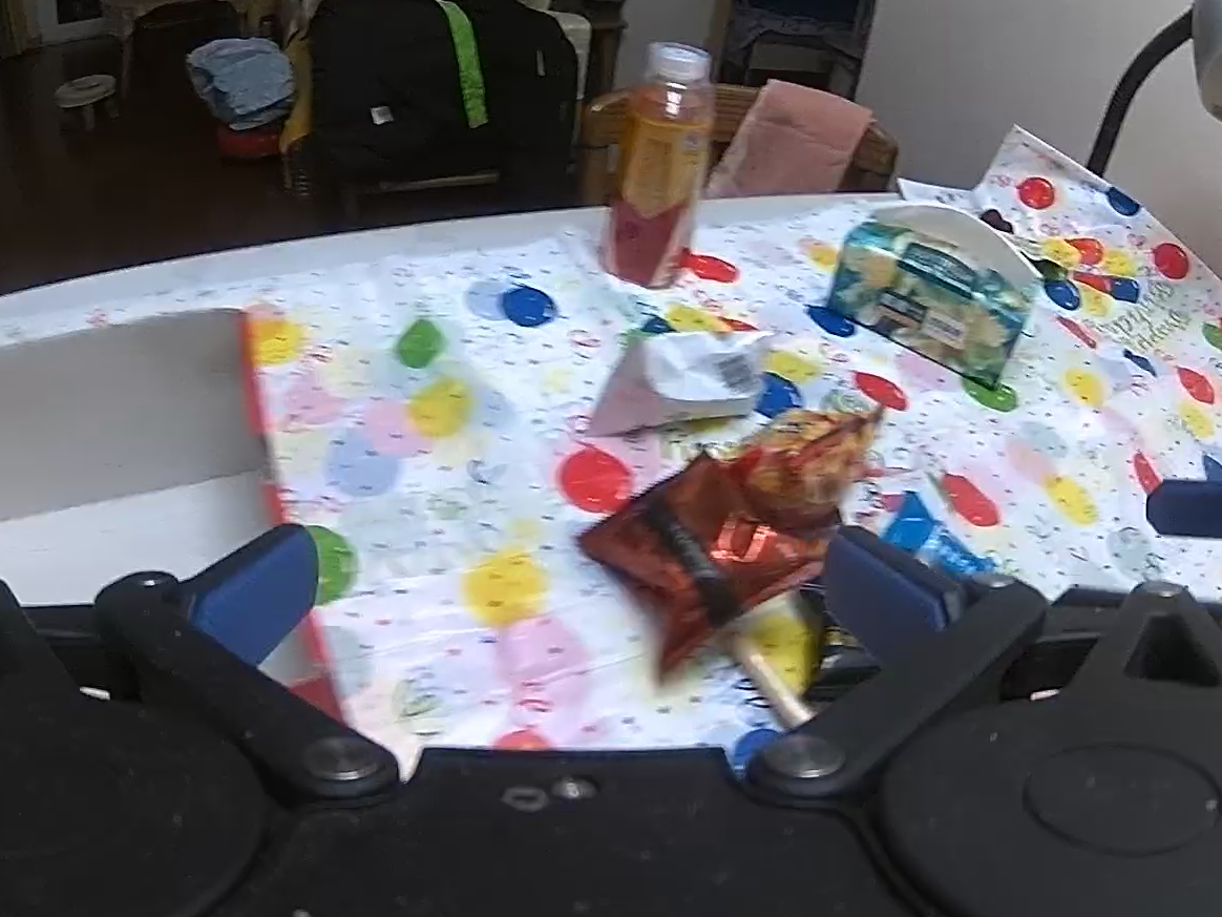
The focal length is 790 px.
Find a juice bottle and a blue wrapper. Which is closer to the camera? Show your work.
Juice bottle: pixel (660, 166), depth ≈ 54.9 cm
Blue wrapper: pixel (934, 539), depth ≈ 35.1 cm
Depths: 35.1 < 54.9
Closer to the camera: blue wrapper
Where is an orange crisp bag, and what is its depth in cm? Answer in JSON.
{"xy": [812, 460], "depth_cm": 35.0}
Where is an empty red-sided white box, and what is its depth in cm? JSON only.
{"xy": [14, 433], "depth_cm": 32.5}
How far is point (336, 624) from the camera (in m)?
0.339
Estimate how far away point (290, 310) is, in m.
0.533
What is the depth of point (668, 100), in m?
0.533
